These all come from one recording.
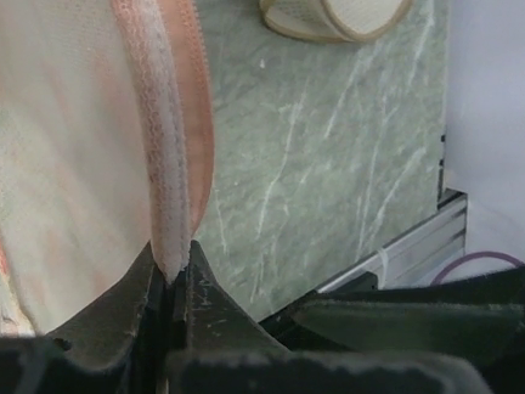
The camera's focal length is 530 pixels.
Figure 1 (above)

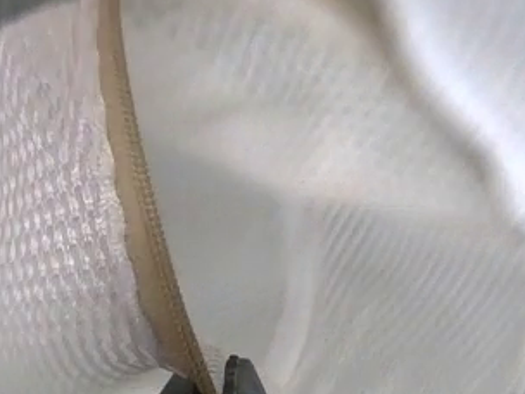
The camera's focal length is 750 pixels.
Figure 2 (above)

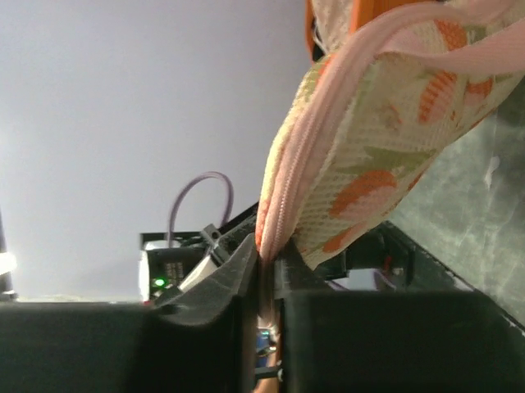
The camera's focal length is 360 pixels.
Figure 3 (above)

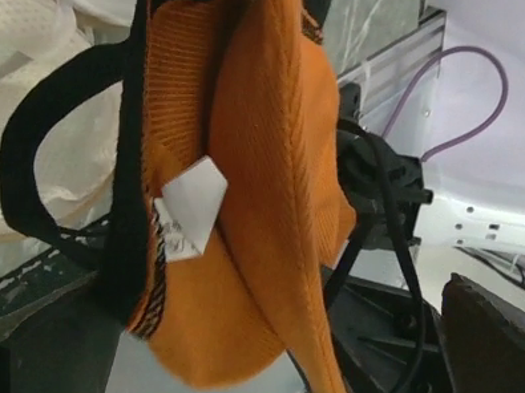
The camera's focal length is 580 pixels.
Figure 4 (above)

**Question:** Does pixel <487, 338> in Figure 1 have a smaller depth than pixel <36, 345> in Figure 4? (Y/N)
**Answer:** N

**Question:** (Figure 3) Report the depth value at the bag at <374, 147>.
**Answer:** 13.3 centimetres

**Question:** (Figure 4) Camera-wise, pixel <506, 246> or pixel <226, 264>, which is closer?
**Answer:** pixel <226, 264>

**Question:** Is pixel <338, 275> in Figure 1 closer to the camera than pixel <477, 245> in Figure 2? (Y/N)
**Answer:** N

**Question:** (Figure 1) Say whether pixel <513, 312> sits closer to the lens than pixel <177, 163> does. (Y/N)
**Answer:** N

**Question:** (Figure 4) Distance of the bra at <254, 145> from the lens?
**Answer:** 12.9 centimetres

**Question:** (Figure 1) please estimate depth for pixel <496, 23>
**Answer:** 56.4 centimetres

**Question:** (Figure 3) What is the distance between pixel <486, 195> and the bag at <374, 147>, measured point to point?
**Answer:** 25.5 centimetres

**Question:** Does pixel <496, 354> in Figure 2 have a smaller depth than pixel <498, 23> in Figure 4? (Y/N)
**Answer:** Y

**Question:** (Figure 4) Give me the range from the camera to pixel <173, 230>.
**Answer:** 13.2 centimetres

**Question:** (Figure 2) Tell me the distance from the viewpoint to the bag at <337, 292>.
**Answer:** 20.7 centimetres

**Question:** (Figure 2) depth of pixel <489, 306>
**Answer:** 20.6 centimetres

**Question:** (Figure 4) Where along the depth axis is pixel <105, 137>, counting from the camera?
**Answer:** 33.8 centimetres

